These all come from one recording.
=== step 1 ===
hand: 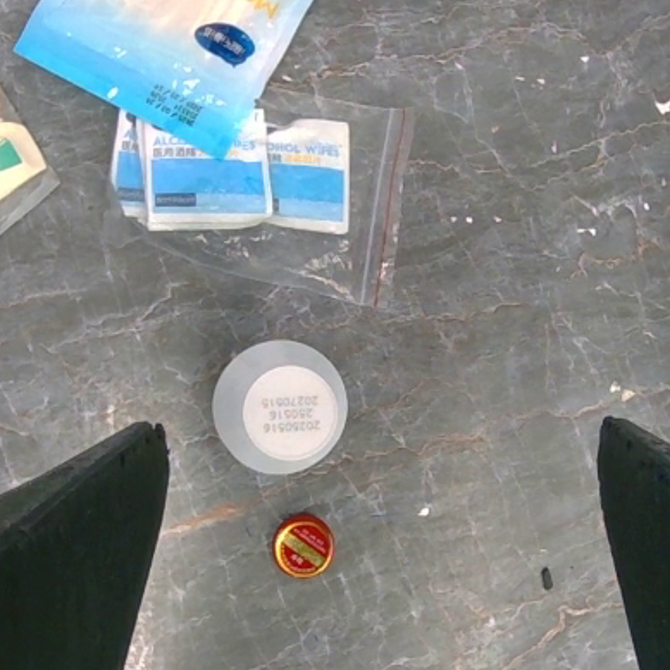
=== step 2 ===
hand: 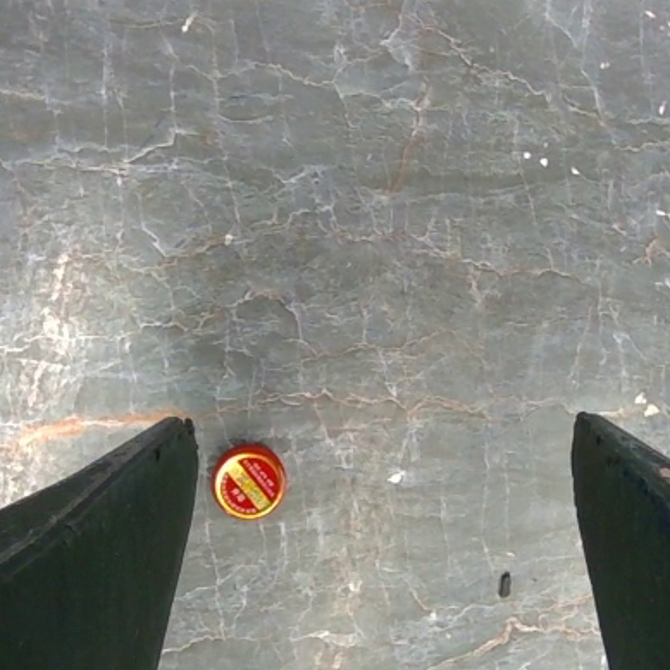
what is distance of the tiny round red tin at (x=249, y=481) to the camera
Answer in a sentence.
From the lens, the tiny round red tin at (x=249, y=481) is about 0.258 m away.
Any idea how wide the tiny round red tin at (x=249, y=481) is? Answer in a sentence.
From the image, the width of the tiny round red tin at (x=249, y=481) is estimated at 0.025 m.
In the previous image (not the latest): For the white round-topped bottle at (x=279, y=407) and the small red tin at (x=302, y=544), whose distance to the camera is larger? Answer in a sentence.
When the white round-topped bottle at (x=279, y=407) and the small red tin at (x=302, y=544) are compared by camera distance, the farther is the small red tin.
